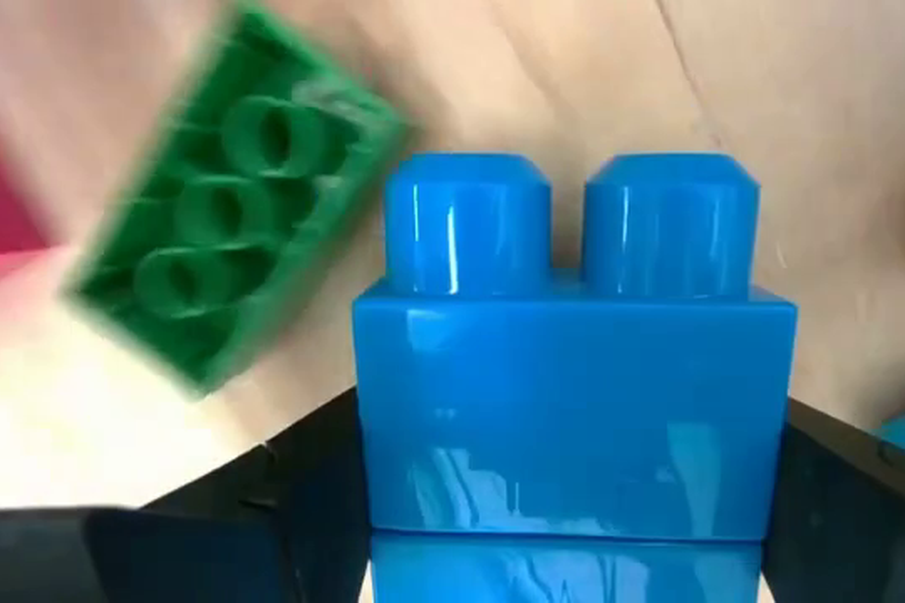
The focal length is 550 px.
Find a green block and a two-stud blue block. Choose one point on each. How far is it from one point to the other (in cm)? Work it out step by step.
Green block: pixel (222, 275), depth ≈ 9.9 cm
Two-stud blue block: pixel (575, 386), depth ≈ 7.6 cm
Difference in the image plane ≈ 6.4 cm
Depth difference = 9.9 - 7.6 = 2.3 cm
Total distance = √(difference in the image plane² + depth difference²) = √(6.4² + 2.3²) = 6.8 cm
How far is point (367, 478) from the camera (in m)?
0.08
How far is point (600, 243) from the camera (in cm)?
7.6
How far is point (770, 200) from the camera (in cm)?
10.6
